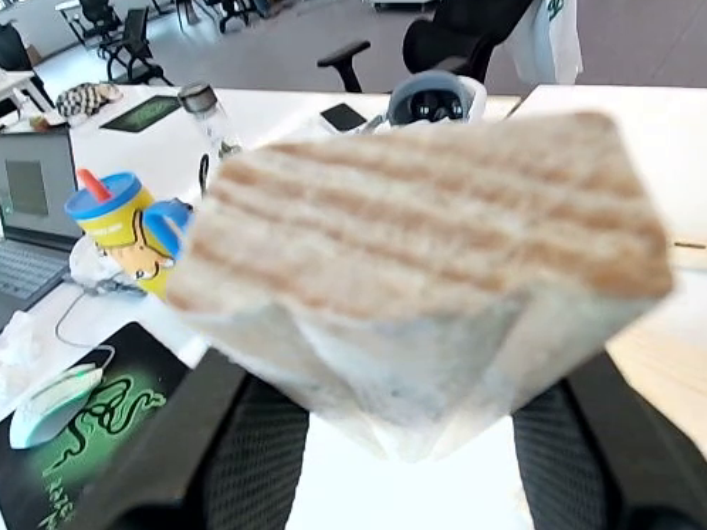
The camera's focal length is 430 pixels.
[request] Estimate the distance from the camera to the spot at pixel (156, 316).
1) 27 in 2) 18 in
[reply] 1
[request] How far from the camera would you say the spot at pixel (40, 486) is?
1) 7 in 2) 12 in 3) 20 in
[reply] 3
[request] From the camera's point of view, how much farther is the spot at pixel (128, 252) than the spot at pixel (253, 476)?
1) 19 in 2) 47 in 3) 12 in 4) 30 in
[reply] 1
